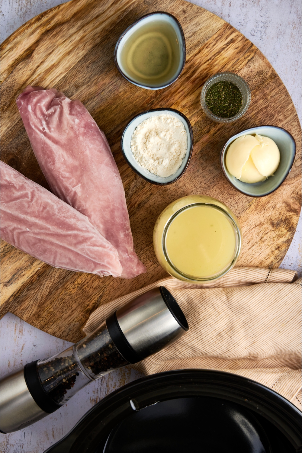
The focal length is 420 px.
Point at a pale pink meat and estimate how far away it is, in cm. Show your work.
Location: (79, 166)
Opposite edges: (30, 86), (142, 272)
Size in the image = √((142 − 30)² + (272 − 86)²) = 217 px
Real size ≈ 24.2 cm
Depth = focal length × real size / size in the image = 420 × 24.2 / 217 = 46.8 cm
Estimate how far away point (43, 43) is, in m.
0.476
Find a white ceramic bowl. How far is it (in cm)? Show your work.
Location: (134, 29)
Opposite edges: (129, 81), (171, 14)
Size in the image = √((171 − 129)² + (81 − 14)²) = 79 px
Real size ≈ 8.7 cm
Depth = focal length × real size / size in the image = 420 × 8.7 / 79 = 46.3 cm
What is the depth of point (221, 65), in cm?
48.6
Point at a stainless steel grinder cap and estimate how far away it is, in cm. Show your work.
Location: (146, 324)
Opposite edges: (115, 344), (178, 305)
Size in the image = √((178 − 115)² + (344 − 305)²) = 74 px
Real size ≈ 8.0 cm
Depth = focal length × real size / size in the image = 420 × 8.0 / 74 = 45.4 cm
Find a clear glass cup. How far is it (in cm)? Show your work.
Location: (167, 222)
Opposite edges: (153, 239), (241, 232)
Size in the image = √((241 − 153)² + (239 − 232)²) = 88 px
Real size ≈ 9.4 cm
Depth = focal length × real size / size in the image = 420 × 9.4 / 88 = 44.9 cm
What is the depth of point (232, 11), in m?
0.529
